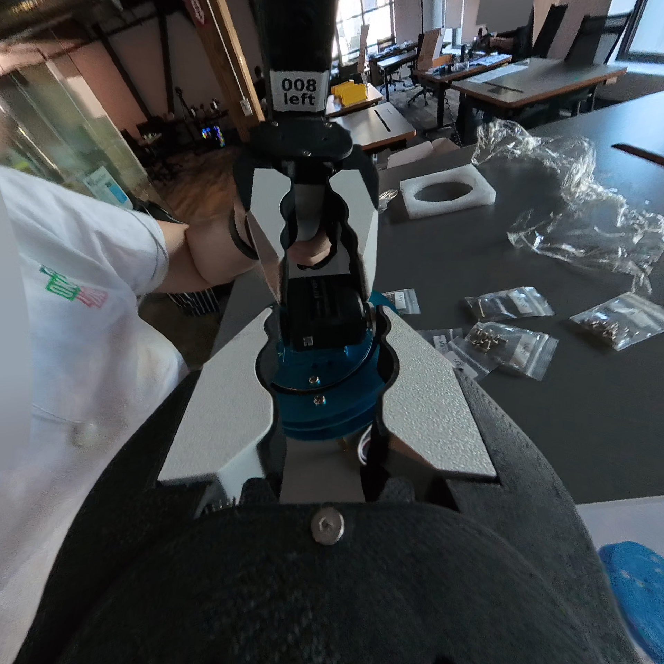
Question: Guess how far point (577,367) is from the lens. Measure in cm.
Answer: 21.1 cm

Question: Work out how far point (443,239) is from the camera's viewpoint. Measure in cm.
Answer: 36.0 cm

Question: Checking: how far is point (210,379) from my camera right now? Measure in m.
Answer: 0.088 m

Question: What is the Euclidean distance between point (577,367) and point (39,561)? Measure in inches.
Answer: 15.5 in

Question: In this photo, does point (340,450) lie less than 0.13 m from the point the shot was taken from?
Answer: No

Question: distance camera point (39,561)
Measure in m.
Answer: 0.178 m

